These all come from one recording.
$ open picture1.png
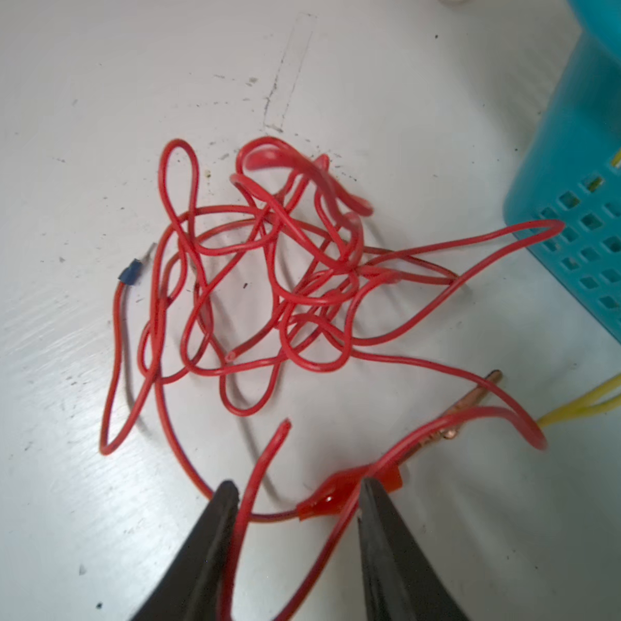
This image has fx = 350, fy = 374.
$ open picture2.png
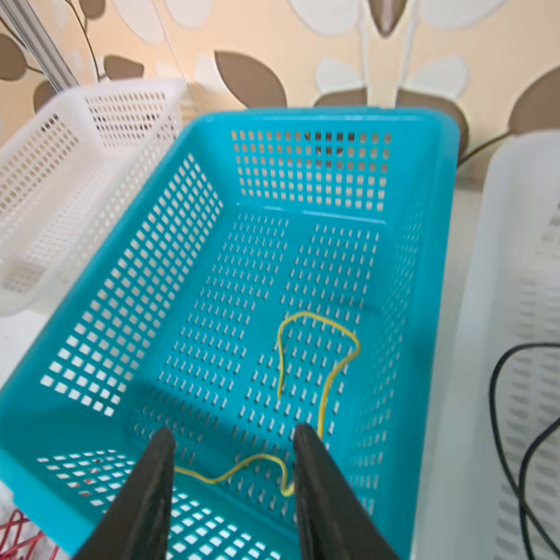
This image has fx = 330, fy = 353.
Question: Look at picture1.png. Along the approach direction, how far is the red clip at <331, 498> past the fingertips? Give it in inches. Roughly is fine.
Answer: 1 inch

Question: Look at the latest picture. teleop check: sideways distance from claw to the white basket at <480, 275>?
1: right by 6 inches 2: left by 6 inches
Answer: 1

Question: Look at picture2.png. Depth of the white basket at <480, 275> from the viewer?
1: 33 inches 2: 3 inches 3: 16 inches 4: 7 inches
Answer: 4

